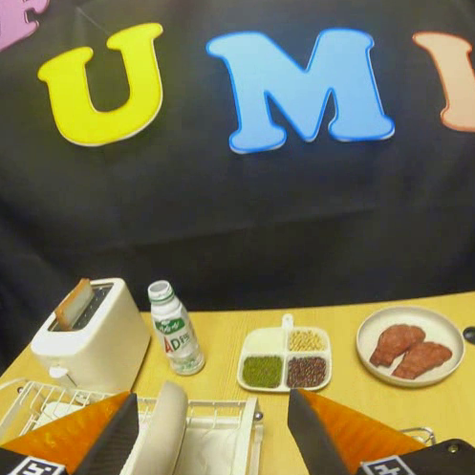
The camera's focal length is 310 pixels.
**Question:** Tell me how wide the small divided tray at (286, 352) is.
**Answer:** 15.8 cm

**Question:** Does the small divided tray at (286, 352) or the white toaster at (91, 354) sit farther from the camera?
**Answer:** the small divided tray

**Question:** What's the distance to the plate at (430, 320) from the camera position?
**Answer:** 49.5 cm

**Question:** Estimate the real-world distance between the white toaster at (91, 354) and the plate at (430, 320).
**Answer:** 59.1 cm

